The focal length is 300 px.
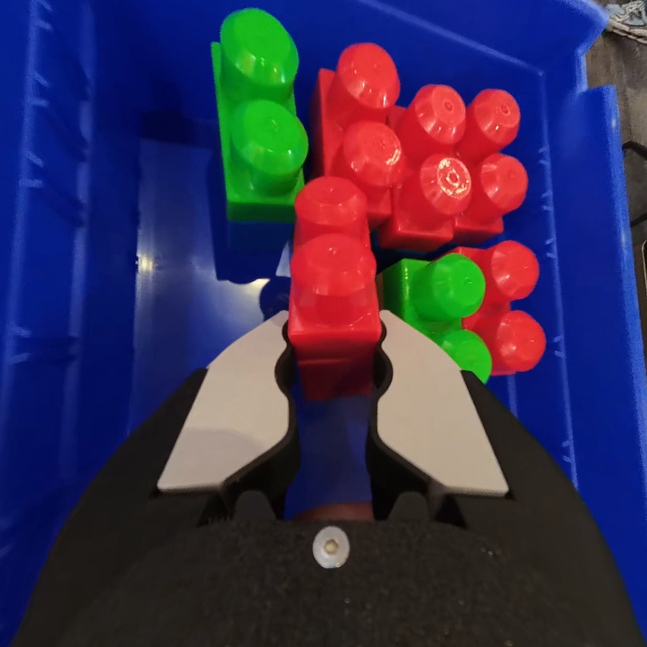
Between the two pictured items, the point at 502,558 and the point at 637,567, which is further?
the point at 637,567

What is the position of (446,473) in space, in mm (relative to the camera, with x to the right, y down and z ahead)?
(26, 32, 62)

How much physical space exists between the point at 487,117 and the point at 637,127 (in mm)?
2263

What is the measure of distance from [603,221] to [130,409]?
0.735 feet

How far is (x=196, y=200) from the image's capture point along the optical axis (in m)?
0.174

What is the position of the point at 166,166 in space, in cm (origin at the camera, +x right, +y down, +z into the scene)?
(-8.4, -8.4, 17.1)

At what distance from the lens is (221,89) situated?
121 mm

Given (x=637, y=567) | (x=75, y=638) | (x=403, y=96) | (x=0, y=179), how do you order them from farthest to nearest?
1. (x=403, y=96)
2. (x=637, y=567)
3. (x=0, y=179)
4. (x=75, y=638)

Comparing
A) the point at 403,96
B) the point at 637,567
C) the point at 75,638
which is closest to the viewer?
the point at 75,638

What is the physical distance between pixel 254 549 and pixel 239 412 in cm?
3.5

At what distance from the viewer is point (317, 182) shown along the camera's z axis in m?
0.109

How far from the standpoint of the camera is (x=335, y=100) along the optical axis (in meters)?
0.128

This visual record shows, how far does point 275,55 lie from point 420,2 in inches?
2.86

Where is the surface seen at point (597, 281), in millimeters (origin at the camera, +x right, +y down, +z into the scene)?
(115, -17, 123)

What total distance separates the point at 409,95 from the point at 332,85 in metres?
0.056

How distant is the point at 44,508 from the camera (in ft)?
0.287

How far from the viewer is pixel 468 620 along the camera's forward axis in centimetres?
3.9

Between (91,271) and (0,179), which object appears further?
(91,271)

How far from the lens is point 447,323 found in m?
0.127

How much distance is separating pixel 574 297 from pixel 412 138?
10.0 cm

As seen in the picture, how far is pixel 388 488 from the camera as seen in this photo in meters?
0.071

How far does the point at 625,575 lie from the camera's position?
0.353ft
